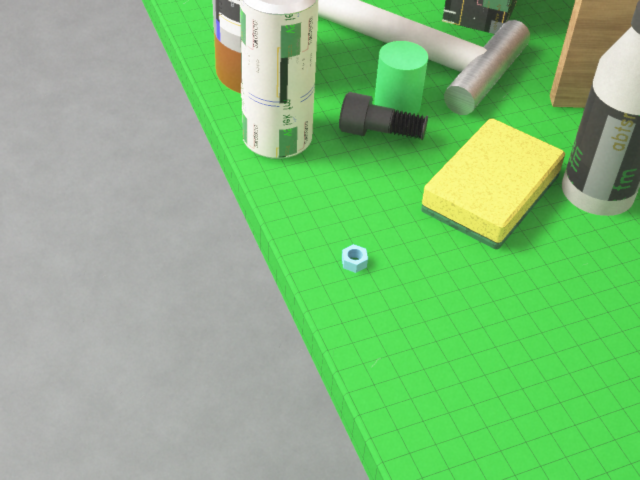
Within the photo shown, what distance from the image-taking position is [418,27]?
807mm

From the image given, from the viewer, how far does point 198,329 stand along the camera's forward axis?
1528mm

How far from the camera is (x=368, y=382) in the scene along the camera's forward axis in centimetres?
59.0

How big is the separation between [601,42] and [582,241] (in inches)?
6.41

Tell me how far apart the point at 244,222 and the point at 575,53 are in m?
1.01

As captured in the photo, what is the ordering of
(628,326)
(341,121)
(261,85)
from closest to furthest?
(628,326) < (261,85) < (341,121)

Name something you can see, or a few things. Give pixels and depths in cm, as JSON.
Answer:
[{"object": "nut", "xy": [354, 263], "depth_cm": 64.5}, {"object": "cylinder", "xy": [401, 76], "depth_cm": 73.4}]

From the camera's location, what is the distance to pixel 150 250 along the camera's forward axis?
64.55 inches

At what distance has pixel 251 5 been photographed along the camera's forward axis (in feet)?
2.08

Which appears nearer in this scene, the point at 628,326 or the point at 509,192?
the point at 628,326

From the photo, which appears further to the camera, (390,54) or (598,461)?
(390,54)

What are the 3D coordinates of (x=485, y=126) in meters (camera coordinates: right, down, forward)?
(0.124, -0.085, 0.723)

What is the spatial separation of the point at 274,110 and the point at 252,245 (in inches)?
38.58

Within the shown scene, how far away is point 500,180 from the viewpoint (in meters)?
0.68

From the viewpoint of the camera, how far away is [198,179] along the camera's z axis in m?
1.76

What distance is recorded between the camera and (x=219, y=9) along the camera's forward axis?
2.410ft

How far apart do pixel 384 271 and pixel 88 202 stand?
1.16 metres

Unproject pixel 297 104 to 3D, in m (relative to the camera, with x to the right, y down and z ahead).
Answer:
(-0.016, -0.096, 0.688)
